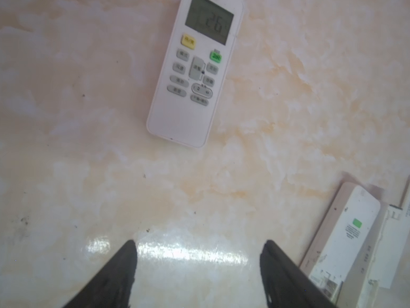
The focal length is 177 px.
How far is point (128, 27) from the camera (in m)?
0.150
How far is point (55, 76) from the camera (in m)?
0.140
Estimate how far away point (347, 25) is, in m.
0.207
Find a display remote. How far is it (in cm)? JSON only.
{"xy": [193, 73], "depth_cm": 15.0}
